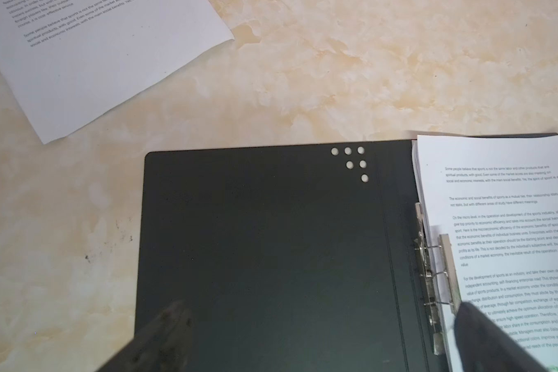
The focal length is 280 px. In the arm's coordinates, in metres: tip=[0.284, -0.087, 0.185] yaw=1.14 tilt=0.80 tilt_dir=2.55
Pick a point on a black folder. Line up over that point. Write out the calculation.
Black folder: at (276, 241)
Spot straight below the gripper: (288, 280)
Offset right in the picture: about -0.012 m
Offset up in the picture: about 0.033 m
Picture right, in the arm's axes = (cos(yaw), sin(yaw)) = (cos(1.14), sin(1.14)) = (0.418, 0.909)
Picture up, in the arm's axes = (-sin(yaw), cos(yaw)) = (-0.909, 0.418)
Move = offset right * picture right + offset up * picture up = -0.012 * (0.418, 0.909) + 0.033 * (-0.909, 0.418) = (-0.035, 0.003) m
New position = tip + move = (0.284, -0.087) + (-0.035, 0.003) = (0.249, -0.084) m
Length of the move = sqrt((-0.035)^2 + 0.003^2) = 0.035 m
Lined up before the move (within 0.02 m)? 0.035 >= 0.02, so no
